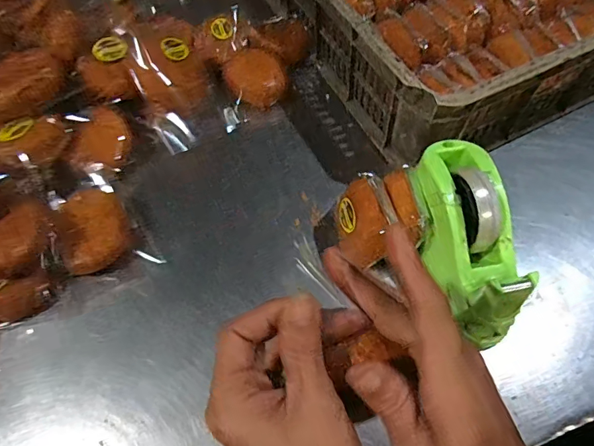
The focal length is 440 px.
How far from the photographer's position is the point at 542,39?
1.812ft

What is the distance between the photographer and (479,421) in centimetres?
20.5

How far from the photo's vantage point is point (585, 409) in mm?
435

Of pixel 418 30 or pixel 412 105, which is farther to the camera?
pixel 418 30

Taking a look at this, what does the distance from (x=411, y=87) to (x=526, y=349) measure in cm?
30.5

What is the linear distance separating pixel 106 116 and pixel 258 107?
7.83 inches

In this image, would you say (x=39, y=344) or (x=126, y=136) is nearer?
(x=39, y=344)

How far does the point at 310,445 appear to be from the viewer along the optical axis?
0.208m

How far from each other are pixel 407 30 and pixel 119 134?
39.1 cm

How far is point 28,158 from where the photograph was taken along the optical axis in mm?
508

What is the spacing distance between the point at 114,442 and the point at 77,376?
8.2 centimetres

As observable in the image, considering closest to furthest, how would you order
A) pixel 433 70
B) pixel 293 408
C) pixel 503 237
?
1. pixel 293 408
2. pixel 503 237
3. pixel 433 70

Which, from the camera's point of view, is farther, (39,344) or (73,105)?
(73,105)

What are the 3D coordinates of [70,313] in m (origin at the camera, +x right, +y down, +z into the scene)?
(-0.249, 0.100, 0.484)

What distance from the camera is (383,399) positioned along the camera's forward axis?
214 millimetres

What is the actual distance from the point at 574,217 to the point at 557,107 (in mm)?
161

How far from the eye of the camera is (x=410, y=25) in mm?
555

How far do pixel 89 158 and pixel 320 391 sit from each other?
44.6 centimetres

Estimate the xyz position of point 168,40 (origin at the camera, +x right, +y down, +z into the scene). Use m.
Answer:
(-0.166, -0.237, 0.568)

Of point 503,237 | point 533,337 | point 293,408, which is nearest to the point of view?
point 293,408

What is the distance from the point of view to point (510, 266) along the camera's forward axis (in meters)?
0.428

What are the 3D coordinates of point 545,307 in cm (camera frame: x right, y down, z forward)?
(27.4, 9.3, 47.8)

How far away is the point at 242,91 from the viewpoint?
0.618 m
